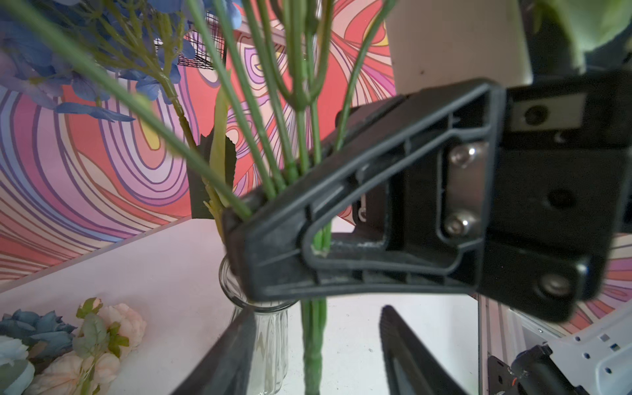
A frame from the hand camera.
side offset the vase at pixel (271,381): 0.07 m to the left.
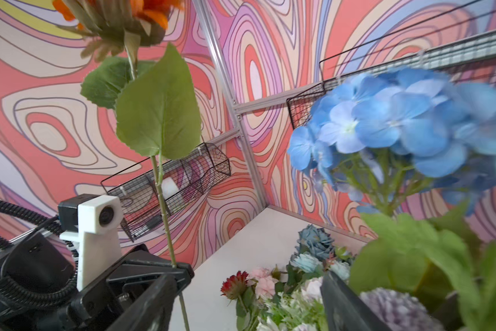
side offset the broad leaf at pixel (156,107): 0.07 m to the left.
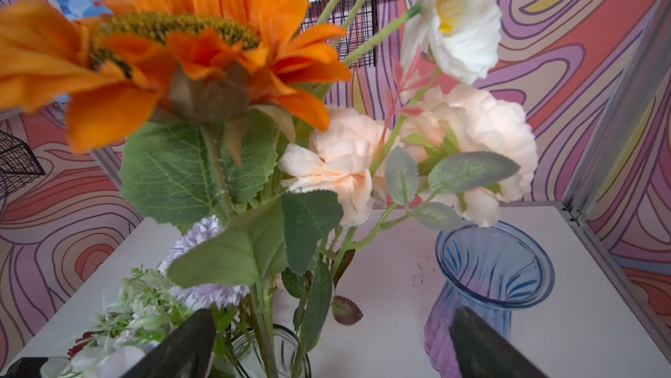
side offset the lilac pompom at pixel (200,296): 0.08 m to the left.
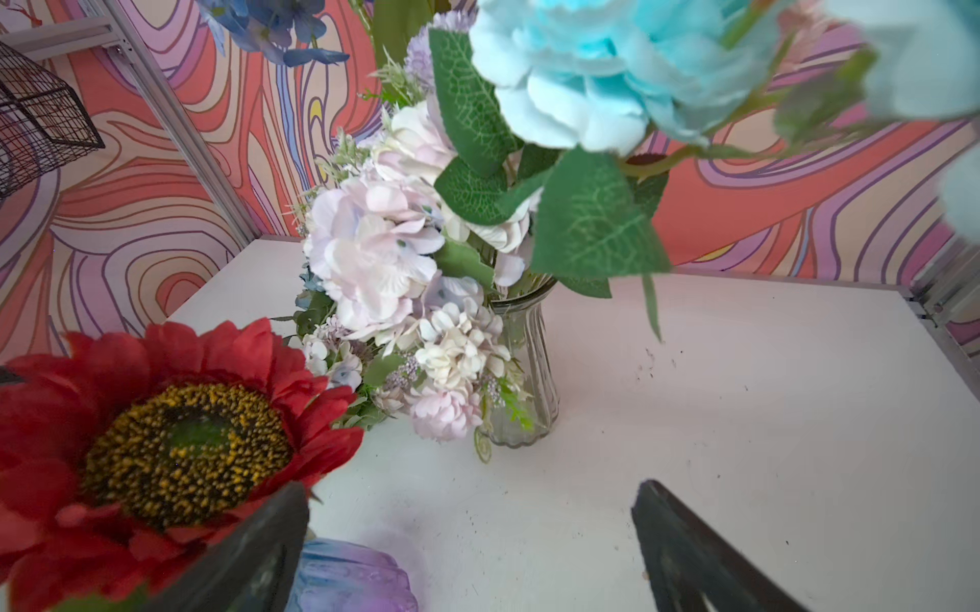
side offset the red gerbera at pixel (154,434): 0.10 m to the left.
